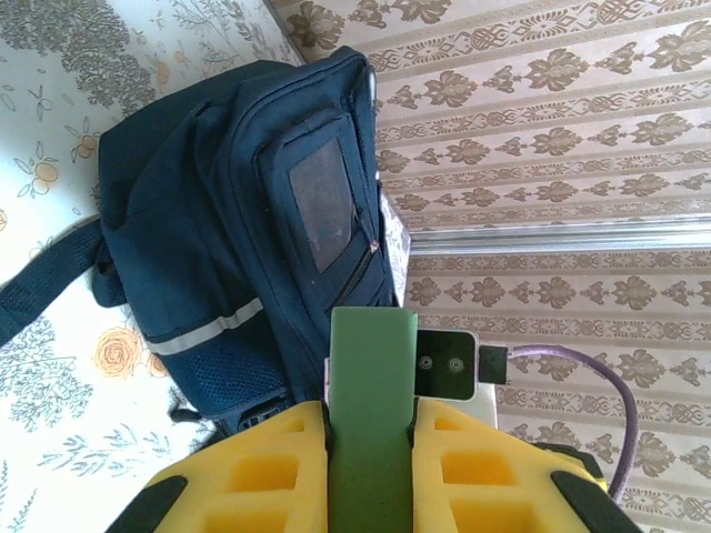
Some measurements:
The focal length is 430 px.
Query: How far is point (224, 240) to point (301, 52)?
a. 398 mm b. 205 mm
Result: a
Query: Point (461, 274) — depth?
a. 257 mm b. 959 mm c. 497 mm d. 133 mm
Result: b
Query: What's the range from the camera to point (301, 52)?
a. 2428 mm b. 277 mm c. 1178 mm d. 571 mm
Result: d
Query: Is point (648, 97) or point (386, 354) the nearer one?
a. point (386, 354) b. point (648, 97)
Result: a
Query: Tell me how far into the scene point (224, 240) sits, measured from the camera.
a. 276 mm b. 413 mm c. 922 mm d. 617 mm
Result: a
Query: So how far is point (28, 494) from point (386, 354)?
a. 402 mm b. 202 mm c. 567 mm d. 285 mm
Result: d
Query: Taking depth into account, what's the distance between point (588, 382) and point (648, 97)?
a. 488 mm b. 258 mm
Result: a
